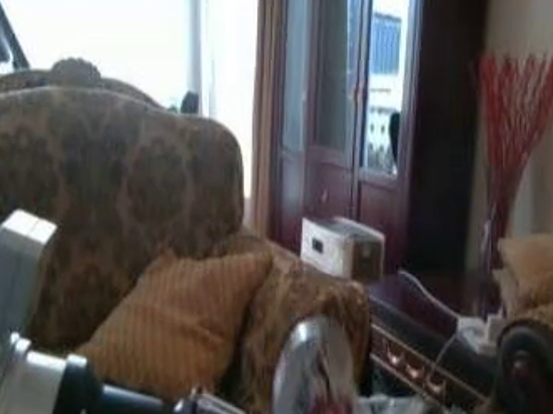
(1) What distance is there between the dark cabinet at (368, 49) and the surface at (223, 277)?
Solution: 168.1 cm
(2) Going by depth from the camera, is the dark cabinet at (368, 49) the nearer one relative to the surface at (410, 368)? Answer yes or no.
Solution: no
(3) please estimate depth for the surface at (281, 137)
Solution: 384.3 cm
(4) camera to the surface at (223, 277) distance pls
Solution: 149.8 cm
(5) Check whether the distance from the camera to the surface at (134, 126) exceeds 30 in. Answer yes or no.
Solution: yes
